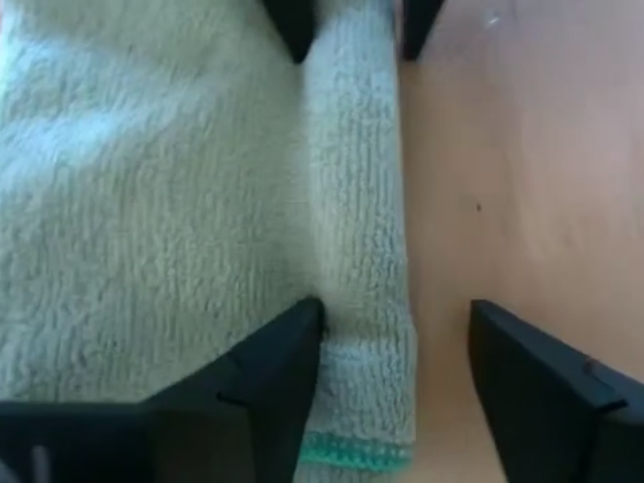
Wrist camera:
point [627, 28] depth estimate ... 9.5 centimeters
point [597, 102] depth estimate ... 9.6 centimeters
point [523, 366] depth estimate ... 7.3 centimeters
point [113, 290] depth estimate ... 11.8 centimeters
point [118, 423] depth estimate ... 3.5 centimeters
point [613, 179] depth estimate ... 9.4 centimeters
